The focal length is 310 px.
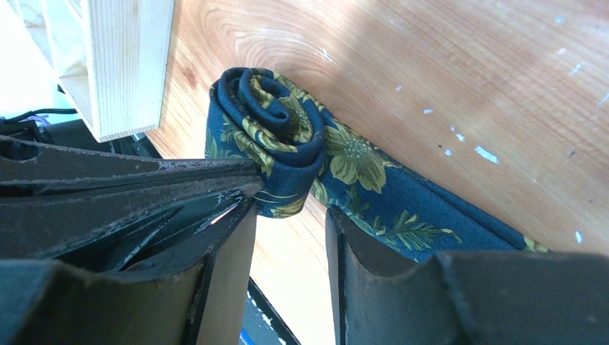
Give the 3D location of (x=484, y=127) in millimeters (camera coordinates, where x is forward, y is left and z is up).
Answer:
(109, -65, 15)

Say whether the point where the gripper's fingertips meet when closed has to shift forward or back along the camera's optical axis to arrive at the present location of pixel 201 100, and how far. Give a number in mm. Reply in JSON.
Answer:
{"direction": "forward", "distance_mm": 78}

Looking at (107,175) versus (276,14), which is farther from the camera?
(276,14)

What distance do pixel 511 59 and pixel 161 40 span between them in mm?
220

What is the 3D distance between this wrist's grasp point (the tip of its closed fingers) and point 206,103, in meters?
0.118

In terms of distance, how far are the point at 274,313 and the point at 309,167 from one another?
18.9cm

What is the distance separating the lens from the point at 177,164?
4.49 inches

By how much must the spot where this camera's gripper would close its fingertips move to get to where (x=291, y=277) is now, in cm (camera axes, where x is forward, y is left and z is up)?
(7.6, 0.2, -6.0)

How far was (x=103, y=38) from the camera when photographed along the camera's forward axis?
195 millimetres

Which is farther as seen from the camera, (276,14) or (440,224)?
(276,14)

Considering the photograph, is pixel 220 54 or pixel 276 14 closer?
pixel 276 14

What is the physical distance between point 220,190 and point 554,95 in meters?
0.114

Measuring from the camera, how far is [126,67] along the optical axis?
0.724 feet

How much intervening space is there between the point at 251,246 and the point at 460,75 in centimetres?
10.8

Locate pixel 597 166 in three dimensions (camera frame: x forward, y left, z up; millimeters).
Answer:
(92, -89, 1)

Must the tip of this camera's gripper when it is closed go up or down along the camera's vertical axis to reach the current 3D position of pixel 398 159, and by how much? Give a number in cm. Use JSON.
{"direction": "up", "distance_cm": 2.3}

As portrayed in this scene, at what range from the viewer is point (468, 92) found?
0.108 metres

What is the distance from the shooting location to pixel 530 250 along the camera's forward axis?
0.351 feet

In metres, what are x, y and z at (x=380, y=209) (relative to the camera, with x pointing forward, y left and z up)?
(0.135, -0.035, -0.017)

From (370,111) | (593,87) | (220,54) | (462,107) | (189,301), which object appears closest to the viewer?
(189,301)

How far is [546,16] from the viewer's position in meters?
0.088

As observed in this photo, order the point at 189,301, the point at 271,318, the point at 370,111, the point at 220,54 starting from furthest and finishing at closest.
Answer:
the point at 271,318 > the point at 220,54 > the point at 370,111 > the point at 189,301

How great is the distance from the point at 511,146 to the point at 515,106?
0.014m

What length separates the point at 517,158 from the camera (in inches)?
4.13

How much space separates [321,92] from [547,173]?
0.315 feet

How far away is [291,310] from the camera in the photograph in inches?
9.46

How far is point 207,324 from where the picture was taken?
2.99 inches
